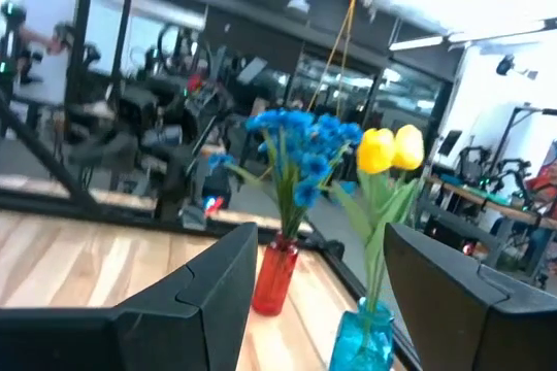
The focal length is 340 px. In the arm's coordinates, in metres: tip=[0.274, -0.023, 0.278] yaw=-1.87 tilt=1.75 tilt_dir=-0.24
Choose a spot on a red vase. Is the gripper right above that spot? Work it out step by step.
Red vase: at (271, 277)
Going straight down, the gripper lands: below the image
Offset right in the image ≈ 0.003 m
Offset up in the image ≈ 0.382 m
Image right, in the arm's axes = (cos(yaw), sin(yaw)) = (cos(-1.87), sin(-1.87)) = (-0.295, -0.956)
Image up, in the arm's axes = (-sin(yaw), cos(yaw)) = (0.956, -0.295)
Move = offset right · image right + offset up · image up = 0.003 · (-0.295, -0.956) + 0.382 · (0.956, -0.295) = (0.364, -0.116) m
Target = tip + move = (0.274, -0.023) + (0.364, -0.116) = (0.638, -0.139) m
Distance to move = √(0.364² + (-0.116)²) = 0.382 m
Lined up (within 0.02 m)? 0.382 ≥ 0.02, so no
